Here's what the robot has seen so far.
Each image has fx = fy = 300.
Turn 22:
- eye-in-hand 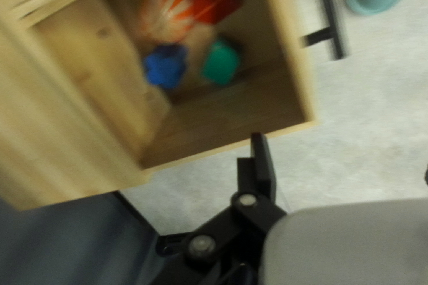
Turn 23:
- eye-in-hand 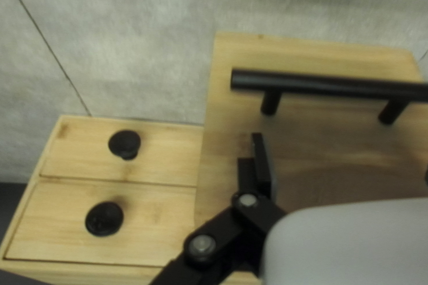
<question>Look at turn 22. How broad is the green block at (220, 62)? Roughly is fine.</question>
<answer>3 centimeters.</answer>
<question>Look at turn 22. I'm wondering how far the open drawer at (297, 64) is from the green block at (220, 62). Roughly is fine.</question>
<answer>14 centimeters.</answer>
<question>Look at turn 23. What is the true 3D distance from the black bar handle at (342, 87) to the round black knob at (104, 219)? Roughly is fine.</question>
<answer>22 centimeters.</answer>
